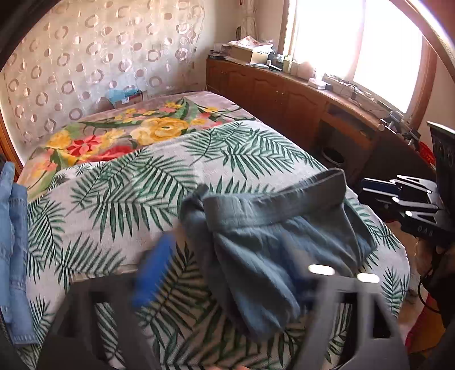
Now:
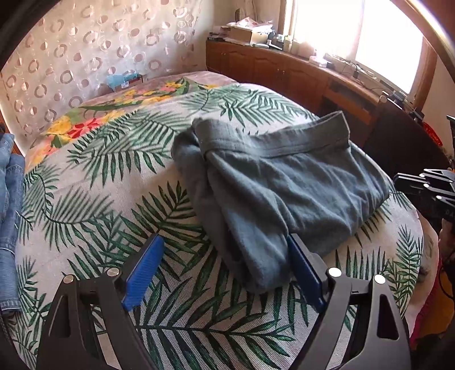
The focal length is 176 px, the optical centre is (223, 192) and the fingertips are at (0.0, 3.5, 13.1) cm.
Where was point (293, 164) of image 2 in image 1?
[292, 228]
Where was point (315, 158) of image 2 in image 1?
[312, 219]
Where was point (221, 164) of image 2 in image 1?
[226, 244]
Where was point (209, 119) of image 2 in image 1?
[214, 194]
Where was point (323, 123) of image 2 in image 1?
[323, 181]
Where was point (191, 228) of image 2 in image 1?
[199, 288]
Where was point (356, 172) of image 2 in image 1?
[348, 230]
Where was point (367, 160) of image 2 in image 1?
[358, 217]
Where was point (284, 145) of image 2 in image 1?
[284, 209]
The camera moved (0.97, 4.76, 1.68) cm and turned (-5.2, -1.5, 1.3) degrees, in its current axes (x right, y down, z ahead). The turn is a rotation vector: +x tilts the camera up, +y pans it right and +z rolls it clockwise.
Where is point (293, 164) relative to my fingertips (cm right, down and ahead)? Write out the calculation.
In image 1: (292, 228)
Lens distortion: too large to triangulate
Estimated depth ≈ 15.2 cm
Right of the camera ≈ 6.5 cm
Down from the camera ≈ -2.6 cm
From the fingertips = (right, down, depth) − fingertips = (6.5, -2.6, 15.2) − (0.0, 3.5, 13.1) = (6.5, -6.1, 2.1) cm
If I closed now, would that point be between the fingertips? no
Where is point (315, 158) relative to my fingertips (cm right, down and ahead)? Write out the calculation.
In image 1: (312, 219)
Lens distortion: too large to triangulate
Estimated depth ≈ 16.0 cm
Right of the camera ≈ 9.4 cm
Down from the camera ≈ -3.4 cm
From the fingertips = (right, down, depth) − fingertips = (9.4, -3.4, 16.0) − (0.0, 3.5, 13.1) = (9.4, -6.9, 2.9) cm
If I closed now, would that point be between the fingertips? no
